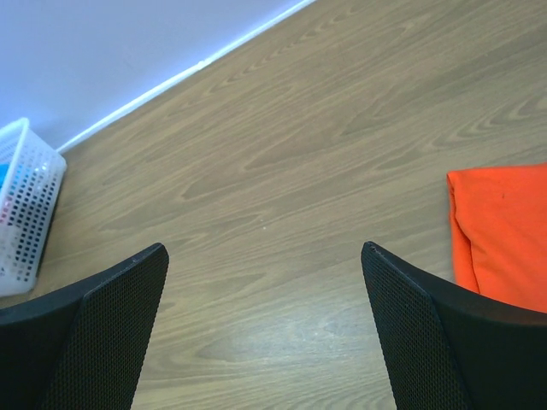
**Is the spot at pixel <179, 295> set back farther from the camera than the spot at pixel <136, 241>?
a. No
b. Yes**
a.

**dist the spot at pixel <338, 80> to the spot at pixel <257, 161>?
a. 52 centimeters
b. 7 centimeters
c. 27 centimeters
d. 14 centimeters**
d.

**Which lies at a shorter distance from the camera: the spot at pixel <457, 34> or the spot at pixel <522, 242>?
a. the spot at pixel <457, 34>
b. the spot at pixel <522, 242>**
b.

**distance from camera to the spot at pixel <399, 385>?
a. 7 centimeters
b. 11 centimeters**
b.

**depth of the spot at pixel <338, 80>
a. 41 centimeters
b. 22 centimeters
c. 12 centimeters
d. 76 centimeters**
a.

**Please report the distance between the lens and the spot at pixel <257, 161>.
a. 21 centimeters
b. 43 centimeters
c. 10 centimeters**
b.

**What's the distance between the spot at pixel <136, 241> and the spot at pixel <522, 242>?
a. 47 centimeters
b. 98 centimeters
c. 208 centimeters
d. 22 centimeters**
a.

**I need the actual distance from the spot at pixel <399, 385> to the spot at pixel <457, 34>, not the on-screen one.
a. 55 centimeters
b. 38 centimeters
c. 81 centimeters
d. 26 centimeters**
b.

